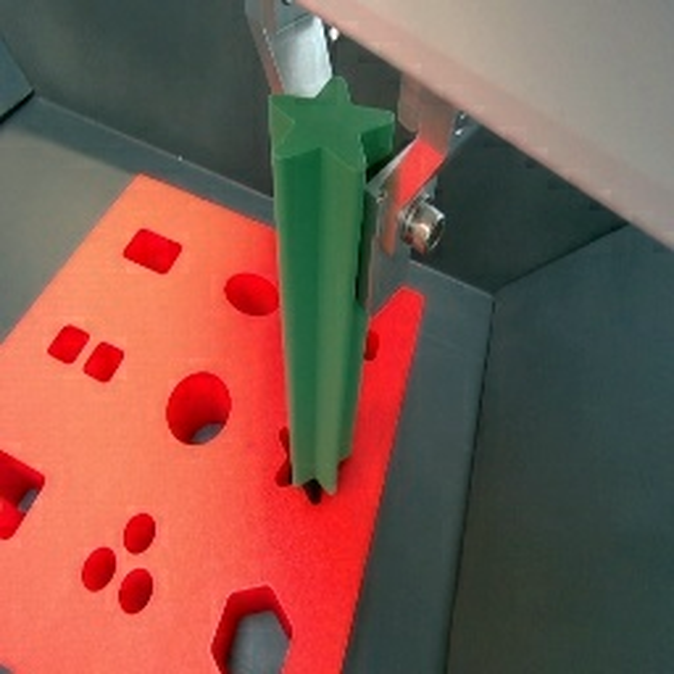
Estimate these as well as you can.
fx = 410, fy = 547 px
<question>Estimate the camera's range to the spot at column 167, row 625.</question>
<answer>185 millimeters</answer>
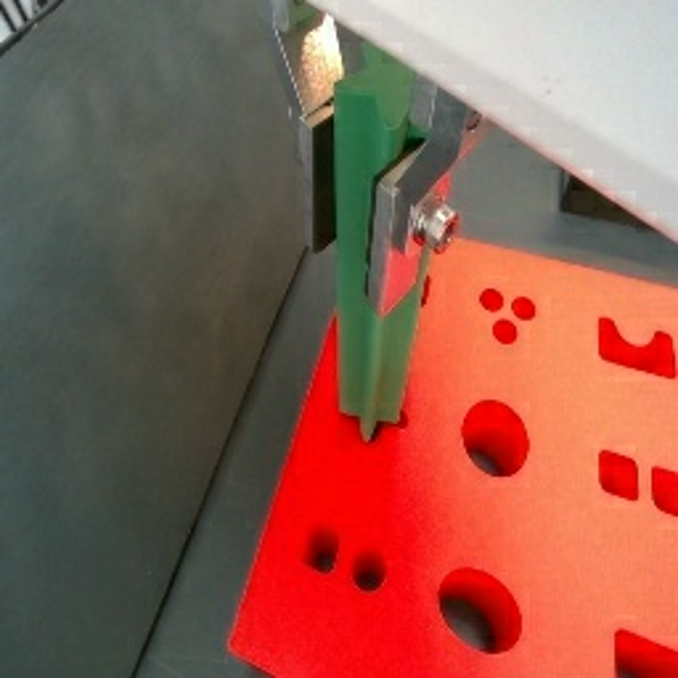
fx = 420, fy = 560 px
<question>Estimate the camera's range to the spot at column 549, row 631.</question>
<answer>185 millimeters</answer>
